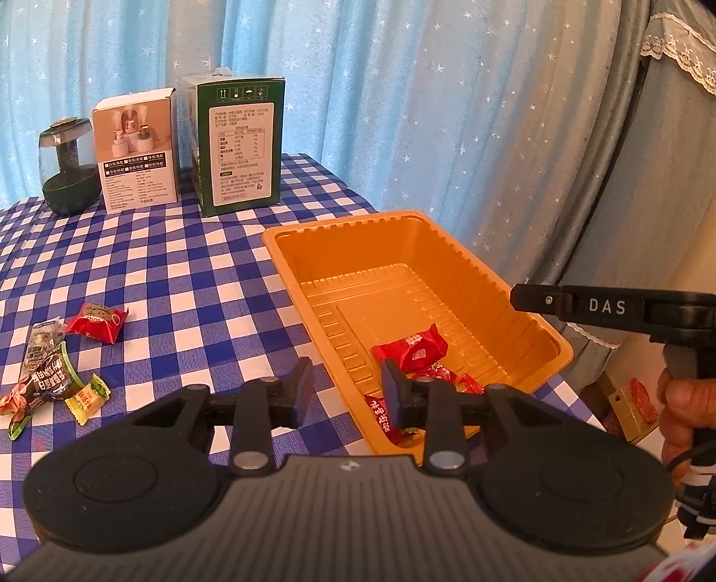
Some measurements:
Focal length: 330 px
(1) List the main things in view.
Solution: An orange tray, small wrapped snacks, a green box, a peach-coloured box, a clear and dark container, a checked tablecloth, curtains, a hand and a black gripper.
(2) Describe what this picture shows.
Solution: A black gripper is held over a table with a blue and white checked cloth, where small wrapped snacks lie both loose and inside an orange plastic tray, with boxes and light blue curtains behind.
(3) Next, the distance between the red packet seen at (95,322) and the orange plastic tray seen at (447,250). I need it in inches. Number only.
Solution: 15.4
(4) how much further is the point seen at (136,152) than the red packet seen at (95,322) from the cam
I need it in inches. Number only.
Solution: 6.4
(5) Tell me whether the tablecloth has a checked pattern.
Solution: Yes, the tablecloth has a checked pattern.
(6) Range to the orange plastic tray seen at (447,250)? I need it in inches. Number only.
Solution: 15.0
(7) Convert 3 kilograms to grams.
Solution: 3,000 grams
